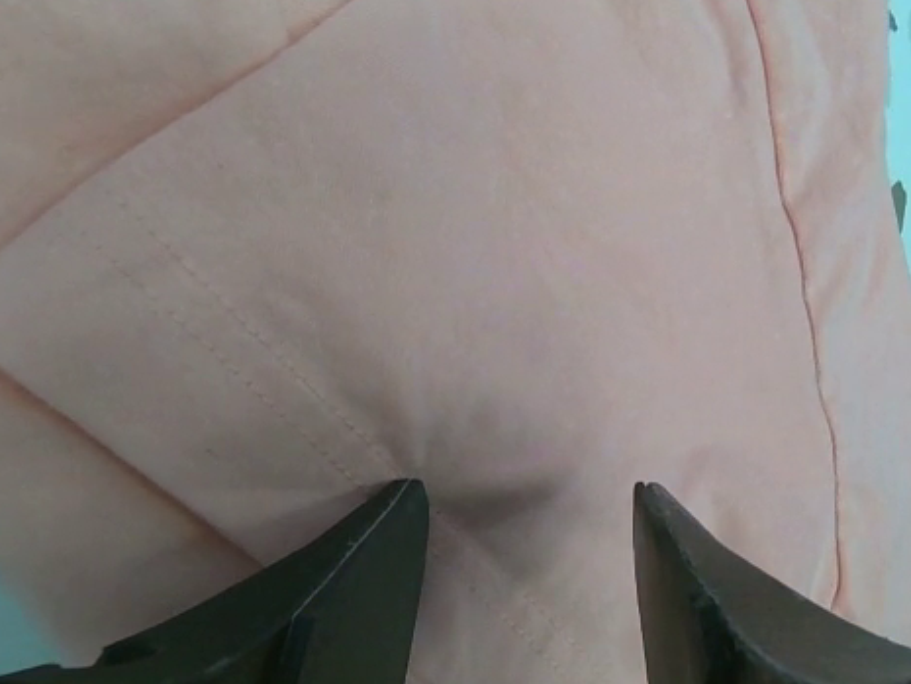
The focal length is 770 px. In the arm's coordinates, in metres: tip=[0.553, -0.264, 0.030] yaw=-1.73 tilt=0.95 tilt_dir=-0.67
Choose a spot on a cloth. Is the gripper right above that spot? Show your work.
Cloth: at (334, 195)
Spot straight below the gripper: (485, 481)
Offset right in the image ≈ -0.033 m
Offset up in the image ≈ 0.055 m
Image right, in the arm's axes = (cos(yaw), sin(yaw)) = (cos(-1.73), sin(-1.73)) = (-0.159, -0.987)
Image up, in the arm's axes = (-sin(yaw), cos(yaw)) = (0.987, -0.159)
Move = offset right * image right + offset up * image up = -0.033 * (-0.159, -0.987) + 0.055 * (0.987, -0.159) = (0.060, 0.024) m
Goal = tip + move = (0.553, -0.264) + (0.060, 0.024) = (0.613, -0.240) m
Distance to move = sqrt(0.060^2 + 0.024^2) = 0.065 m
Lined up (within 0.02 m)? 0.065 >= 0.02, so no
